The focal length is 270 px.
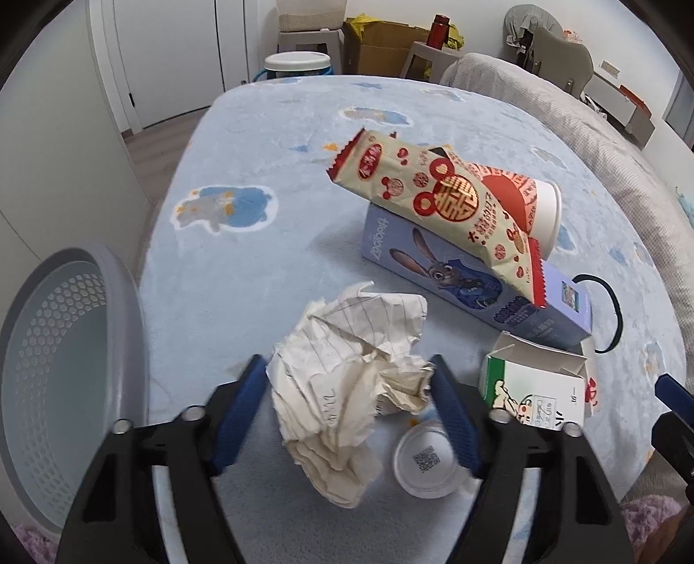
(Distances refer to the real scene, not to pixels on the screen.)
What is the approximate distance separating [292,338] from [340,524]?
0.095 metres

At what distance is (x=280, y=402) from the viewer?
3.64 inches

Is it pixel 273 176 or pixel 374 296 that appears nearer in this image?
pixel 374 296

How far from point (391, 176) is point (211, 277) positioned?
12.1 cm

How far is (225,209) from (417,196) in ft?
0.471

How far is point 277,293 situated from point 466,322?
0.374 feet

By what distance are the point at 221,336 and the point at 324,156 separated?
180mm

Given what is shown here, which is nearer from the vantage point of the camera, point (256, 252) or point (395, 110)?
point (256, 252)

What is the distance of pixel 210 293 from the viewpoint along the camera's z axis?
149 millimetres

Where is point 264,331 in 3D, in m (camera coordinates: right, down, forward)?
(-0.044, 0.027, 0.140)

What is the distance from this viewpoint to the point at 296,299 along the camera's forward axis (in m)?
0.152

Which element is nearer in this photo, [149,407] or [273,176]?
[149,407]

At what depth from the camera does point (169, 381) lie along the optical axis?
0.118 meters

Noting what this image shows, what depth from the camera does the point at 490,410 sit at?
0.073 m

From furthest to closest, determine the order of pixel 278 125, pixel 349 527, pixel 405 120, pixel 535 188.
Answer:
pixel 405 120 > pixel 278 125 > pixel 535 188 > pixel 349 527

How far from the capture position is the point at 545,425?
0.095 m

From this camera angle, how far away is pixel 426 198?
0.371 feet

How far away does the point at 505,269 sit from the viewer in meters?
0.108

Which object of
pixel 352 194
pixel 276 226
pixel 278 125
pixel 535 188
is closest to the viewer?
pixel 535 188

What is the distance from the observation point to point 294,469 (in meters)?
0.104

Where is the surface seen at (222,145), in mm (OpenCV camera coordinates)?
(-131, -146, 239)

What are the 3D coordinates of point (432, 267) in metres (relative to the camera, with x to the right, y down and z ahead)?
(0.047, -0.008, 0.143)

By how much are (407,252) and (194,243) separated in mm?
143
